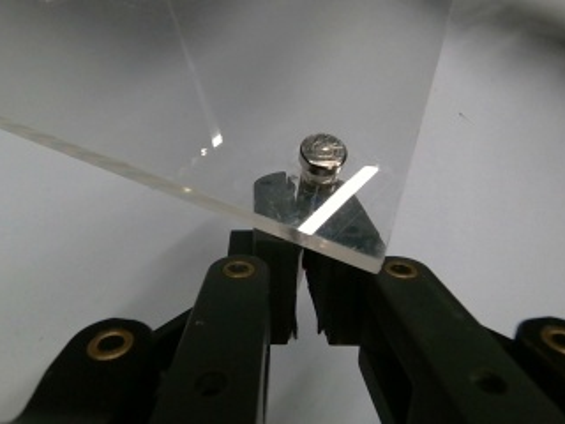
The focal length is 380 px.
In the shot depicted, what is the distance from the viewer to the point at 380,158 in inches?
6.53

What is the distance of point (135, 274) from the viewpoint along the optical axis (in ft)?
0.377

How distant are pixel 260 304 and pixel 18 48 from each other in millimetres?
151

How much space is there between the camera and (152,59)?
16.1cm

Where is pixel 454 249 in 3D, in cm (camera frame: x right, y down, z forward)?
(6.8, 1.5, 15.2)

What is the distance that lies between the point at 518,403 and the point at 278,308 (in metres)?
0.046

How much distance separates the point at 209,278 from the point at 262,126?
0.098 meters

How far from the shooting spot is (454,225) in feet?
0.521

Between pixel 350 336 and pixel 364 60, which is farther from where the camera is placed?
pixel 364 60

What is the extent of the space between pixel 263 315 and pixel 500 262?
0.428ft

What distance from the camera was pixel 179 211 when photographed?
12.9cm

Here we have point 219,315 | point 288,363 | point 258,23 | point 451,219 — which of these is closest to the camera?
point 219,315

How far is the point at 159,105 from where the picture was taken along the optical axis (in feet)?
0.484

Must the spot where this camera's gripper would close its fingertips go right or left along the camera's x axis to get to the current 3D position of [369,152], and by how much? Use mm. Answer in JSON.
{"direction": "right", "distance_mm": 31}

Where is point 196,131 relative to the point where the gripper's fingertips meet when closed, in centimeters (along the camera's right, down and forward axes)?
(-3.9, -3.2, 3.1)

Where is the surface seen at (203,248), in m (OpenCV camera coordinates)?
(-0.026, 0.012, 0.125)

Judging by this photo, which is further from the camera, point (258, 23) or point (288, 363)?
point (258, 23)

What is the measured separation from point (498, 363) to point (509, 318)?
10.7 centimetres

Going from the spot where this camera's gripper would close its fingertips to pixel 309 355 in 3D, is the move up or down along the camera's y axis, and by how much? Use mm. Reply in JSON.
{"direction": "down", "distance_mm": 42}

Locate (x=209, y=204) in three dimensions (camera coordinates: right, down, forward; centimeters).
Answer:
(-2.5, -0.3, 13.1)

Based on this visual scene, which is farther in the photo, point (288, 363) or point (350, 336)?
point (288, 363)

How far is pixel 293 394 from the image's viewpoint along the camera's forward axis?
4.36 inches

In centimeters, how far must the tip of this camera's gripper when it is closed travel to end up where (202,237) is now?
3.7

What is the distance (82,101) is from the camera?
0.459 ft

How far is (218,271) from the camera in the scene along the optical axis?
73mm

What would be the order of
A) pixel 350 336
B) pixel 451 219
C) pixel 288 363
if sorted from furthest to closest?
1. pixel 451 219
2. pixel 288 363
3. pixel 350 336

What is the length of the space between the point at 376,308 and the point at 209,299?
3.1 centimetres
